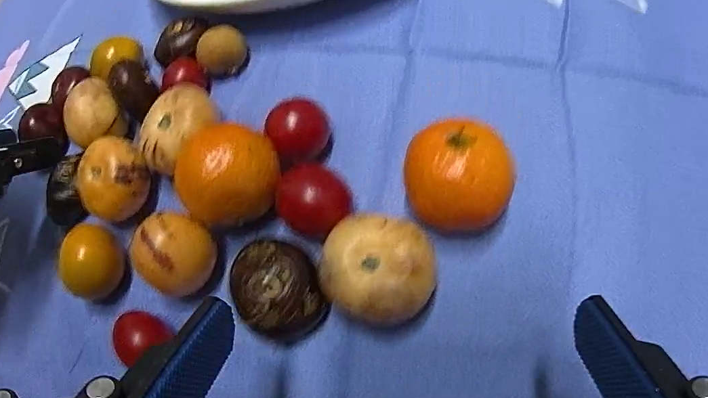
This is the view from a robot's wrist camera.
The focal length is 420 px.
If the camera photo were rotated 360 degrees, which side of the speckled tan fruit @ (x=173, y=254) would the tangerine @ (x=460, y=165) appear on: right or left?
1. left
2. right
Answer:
2
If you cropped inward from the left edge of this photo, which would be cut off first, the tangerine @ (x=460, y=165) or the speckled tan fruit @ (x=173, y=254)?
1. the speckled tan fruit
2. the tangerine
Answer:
1
